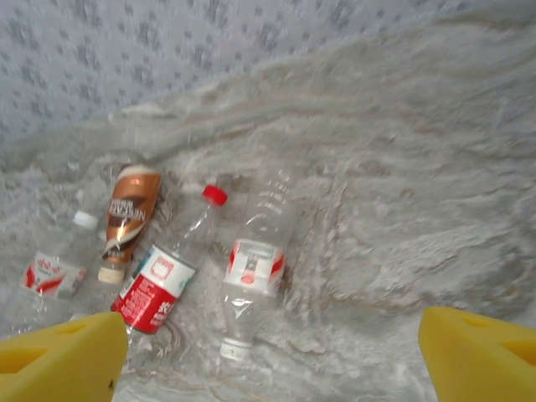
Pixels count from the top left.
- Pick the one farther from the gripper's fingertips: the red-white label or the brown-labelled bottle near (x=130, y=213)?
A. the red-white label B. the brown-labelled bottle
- B. the brown-labelled bottle
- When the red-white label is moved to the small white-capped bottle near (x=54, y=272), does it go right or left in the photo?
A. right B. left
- B. left
